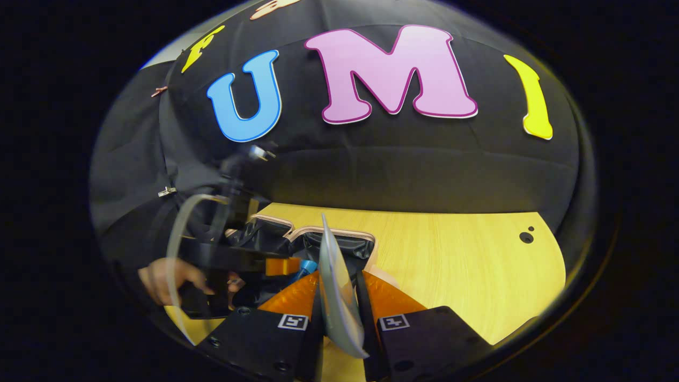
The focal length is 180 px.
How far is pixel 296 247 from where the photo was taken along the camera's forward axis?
40.8 centimetres

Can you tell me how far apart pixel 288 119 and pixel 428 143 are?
1.219 ft

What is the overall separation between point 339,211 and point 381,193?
0.173m

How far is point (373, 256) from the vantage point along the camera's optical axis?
1.012ft

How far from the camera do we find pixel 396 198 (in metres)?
0.499

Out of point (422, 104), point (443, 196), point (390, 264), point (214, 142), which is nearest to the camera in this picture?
point (422, 104)

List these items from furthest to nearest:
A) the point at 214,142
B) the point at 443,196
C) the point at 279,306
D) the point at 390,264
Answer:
the point at 214,142, the point at 443,196, the point at 390,264, the point at 279,306

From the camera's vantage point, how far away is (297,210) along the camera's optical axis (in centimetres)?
64.3

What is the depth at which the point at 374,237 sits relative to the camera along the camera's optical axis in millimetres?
341

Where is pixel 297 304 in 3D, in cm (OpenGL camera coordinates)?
(-2.5, -7.5, -7.7)

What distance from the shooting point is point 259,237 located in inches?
17.34

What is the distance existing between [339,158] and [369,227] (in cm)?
24.3

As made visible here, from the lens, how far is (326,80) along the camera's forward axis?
0.330 m

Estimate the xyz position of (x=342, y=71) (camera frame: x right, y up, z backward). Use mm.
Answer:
(8, 316, -307)

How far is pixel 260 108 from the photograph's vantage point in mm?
401

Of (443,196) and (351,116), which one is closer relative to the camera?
(351,116)

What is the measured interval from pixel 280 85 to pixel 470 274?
70.6 cm

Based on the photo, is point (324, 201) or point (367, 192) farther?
point (324, 201)

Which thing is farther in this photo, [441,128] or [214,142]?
[214,142]

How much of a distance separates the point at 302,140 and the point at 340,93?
0.182 m

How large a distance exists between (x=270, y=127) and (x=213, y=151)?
33.4 cm

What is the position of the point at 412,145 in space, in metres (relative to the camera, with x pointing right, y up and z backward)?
(0.175, 0.126, -0.371)

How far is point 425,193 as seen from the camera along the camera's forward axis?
0.450 meters
